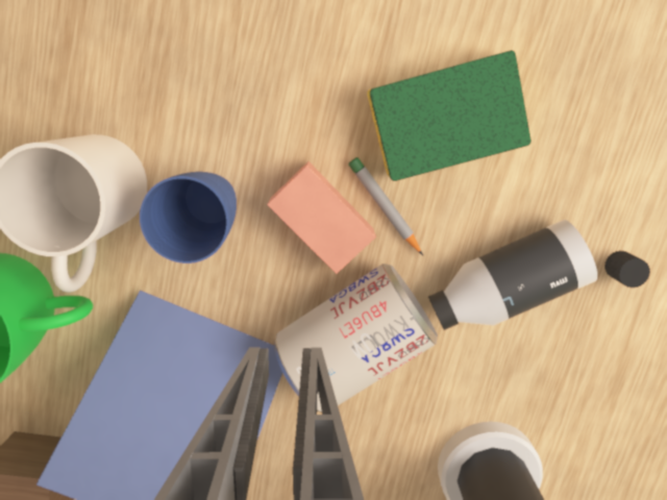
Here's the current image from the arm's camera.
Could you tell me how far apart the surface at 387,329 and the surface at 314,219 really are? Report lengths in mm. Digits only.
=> 99
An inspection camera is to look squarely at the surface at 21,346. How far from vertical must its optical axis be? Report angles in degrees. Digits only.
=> 89
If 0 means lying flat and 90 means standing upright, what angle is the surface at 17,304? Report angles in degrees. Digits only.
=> 89
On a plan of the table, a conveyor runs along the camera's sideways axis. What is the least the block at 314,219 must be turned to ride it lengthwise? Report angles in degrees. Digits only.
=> 46
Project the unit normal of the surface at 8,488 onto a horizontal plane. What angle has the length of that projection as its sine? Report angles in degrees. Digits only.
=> 0
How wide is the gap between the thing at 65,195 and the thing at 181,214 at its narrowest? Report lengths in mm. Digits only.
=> 22
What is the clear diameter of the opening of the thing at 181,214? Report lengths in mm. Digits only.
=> 55
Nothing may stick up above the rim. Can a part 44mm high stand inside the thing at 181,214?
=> Yes.
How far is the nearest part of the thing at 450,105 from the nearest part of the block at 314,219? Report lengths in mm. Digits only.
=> 38
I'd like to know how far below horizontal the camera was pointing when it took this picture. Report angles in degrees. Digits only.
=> 76
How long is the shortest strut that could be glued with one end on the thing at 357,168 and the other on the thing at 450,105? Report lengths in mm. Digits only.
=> 10
